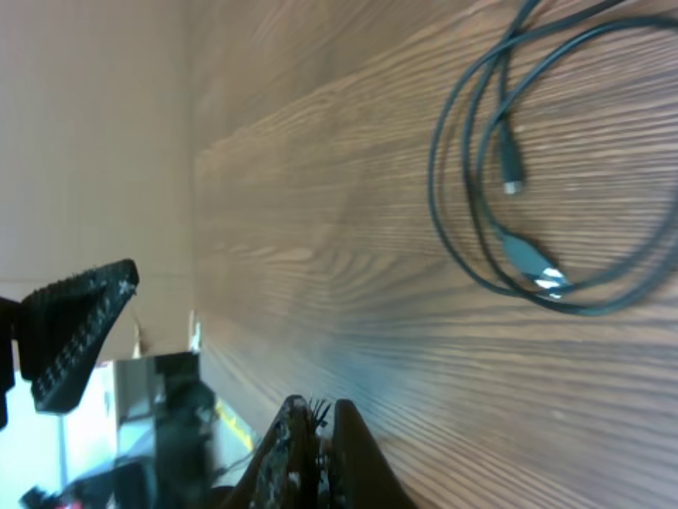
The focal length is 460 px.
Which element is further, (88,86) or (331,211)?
(88,86)

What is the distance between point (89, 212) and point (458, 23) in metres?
0.714

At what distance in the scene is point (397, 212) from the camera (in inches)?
14.29

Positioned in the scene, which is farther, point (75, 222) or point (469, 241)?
point (75, 222)

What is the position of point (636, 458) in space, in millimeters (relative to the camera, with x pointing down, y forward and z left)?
(98, 221, -142)

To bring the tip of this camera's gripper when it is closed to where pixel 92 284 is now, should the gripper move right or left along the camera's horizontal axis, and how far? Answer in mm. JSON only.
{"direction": "left", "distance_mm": 120}

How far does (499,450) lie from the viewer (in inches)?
11.36

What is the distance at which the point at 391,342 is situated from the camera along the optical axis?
378 mm

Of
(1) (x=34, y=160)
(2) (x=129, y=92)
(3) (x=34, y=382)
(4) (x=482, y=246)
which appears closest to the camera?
(3) (x=34, y=382)

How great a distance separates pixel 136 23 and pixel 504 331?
848 millimetres

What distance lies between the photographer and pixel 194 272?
89.8cm

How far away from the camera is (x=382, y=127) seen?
1.233 ft

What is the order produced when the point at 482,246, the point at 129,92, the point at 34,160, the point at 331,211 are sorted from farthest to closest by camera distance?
the point at 129,92 → the point at 34,160 → the point at 331,211 → the point at 482,246

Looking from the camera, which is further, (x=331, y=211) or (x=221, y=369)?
(x=221, y=369)

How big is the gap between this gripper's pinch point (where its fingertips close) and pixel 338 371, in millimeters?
364

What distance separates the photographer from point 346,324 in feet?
1.423

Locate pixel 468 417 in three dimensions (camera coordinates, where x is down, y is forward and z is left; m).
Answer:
(0.110, 0.310, -0.087)

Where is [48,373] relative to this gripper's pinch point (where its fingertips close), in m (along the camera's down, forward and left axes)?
(0.023, 0.120, 0.136)

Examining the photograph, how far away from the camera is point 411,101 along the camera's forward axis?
342 millimetres

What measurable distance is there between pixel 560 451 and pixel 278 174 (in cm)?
40.5

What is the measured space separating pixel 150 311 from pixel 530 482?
0.749 metres

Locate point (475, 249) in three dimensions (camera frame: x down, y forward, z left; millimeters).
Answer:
(-3, 299, -88)

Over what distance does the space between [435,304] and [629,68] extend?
18.2cm

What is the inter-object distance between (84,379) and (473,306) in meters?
0.229

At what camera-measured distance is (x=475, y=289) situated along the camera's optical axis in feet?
0.986

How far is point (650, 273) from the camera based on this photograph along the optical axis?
21.2cm

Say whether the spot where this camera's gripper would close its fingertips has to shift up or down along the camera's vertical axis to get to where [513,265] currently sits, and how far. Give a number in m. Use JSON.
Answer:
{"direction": "up", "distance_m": 0.028}
